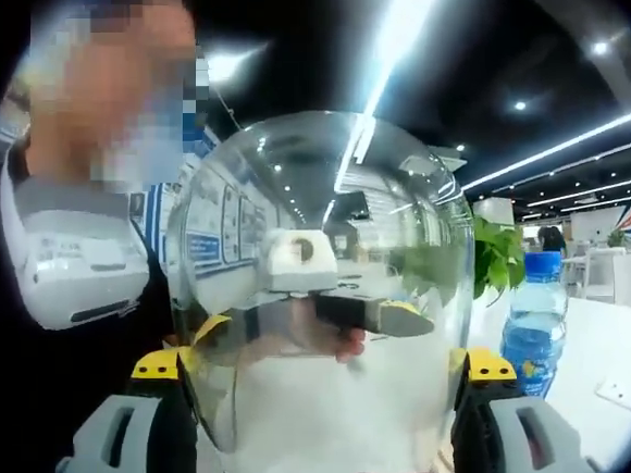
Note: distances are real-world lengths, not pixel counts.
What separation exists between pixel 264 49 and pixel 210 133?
1.341 metres

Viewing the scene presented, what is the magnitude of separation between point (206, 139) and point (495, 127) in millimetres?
3978

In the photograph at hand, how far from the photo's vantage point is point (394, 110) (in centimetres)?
258.1

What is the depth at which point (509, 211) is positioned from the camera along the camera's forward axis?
4.398 meters

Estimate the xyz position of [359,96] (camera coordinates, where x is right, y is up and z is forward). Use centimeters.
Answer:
(50.7, 168.4, 235.5)

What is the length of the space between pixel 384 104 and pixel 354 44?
1.070 m

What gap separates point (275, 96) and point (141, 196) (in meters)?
1.944

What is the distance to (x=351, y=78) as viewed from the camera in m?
2.074

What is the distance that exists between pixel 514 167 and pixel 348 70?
3.698 metres

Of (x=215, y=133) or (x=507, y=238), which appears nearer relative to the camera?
(x=507, y=238)

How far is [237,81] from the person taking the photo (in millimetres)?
2105

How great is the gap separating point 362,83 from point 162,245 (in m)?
2.595

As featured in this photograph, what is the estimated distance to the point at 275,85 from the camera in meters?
2.242

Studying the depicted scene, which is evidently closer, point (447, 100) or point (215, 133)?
point (447, 100)

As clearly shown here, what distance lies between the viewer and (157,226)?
161.0 centimetres

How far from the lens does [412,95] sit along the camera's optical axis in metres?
2.227

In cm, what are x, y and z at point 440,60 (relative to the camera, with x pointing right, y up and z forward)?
(124.1, 182.5, 157.8)

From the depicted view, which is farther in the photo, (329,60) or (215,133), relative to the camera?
(215,133)

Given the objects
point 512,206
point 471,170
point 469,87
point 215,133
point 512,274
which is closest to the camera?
point 512,274

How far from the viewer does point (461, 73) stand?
5.398 feet

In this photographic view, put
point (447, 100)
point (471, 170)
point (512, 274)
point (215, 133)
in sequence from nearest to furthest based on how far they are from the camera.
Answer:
1. point (512, 274)
2. point (447, 100)
3. point (215, 133)
4. point (471, 170)

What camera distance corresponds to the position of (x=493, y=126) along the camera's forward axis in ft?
7.526

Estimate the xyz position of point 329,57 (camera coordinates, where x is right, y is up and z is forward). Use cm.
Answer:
(11.1, 180.3, 179.4)
